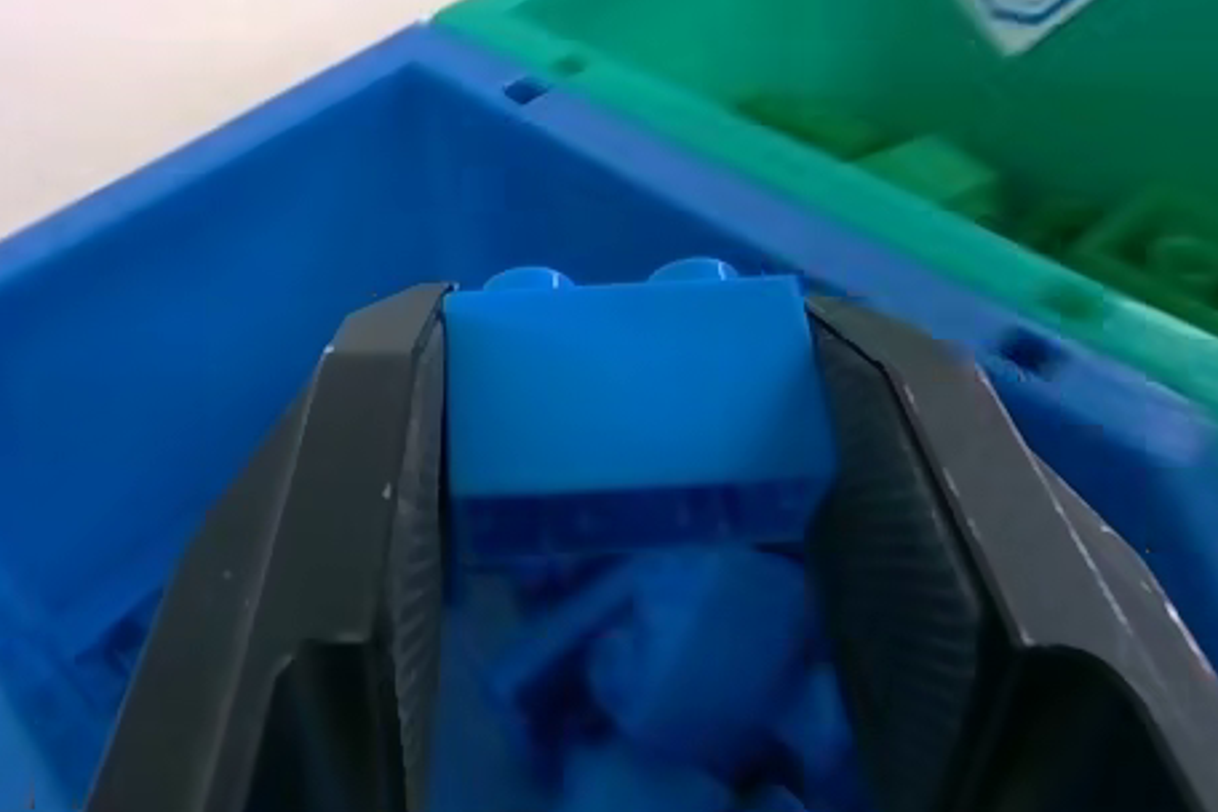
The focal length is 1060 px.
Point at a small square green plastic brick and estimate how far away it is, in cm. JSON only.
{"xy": [1216, 268], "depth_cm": 21.5}
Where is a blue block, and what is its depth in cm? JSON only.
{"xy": [621, 415], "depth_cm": 8.7}
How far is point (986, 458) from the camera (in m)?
0.068
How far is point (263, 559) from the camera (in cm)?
6.3
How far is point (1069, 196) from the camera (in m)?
0.243
